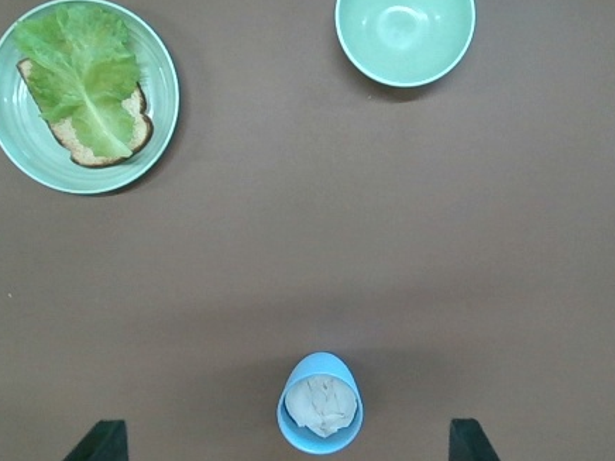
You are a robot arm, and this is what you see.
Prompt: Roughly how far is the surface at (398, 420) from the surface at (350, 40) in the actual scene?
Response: 41.1 cm

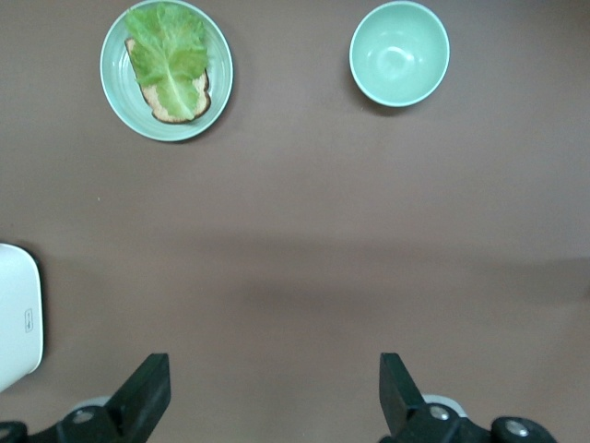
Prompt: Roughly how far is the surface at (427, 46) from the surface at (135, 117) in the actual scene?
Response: 44.5 cm

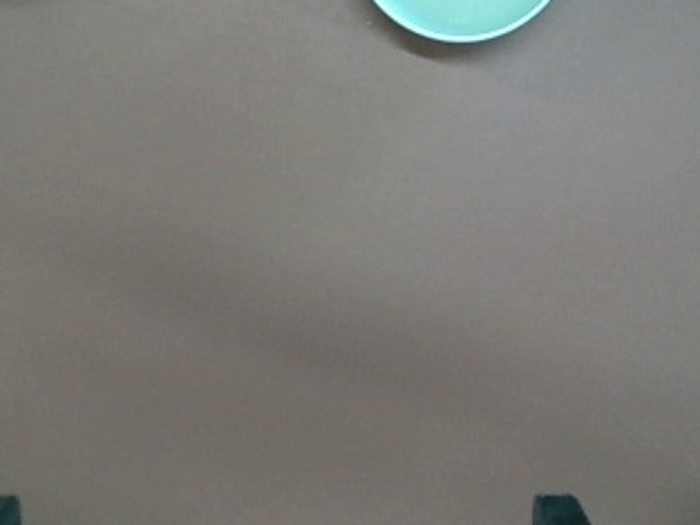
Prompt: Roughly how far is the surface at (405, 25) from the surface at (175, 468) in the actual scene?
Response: 33.8 cm

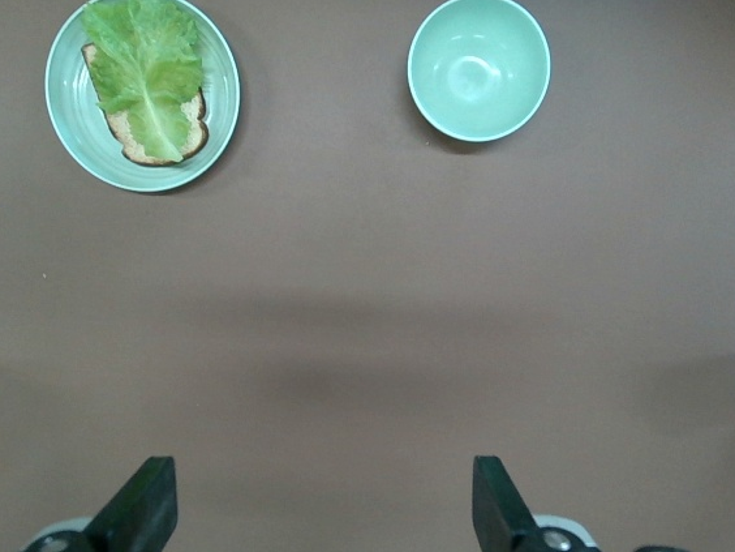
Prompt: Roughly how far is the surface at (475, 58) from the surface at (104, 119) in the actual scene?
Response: 39.0 cm

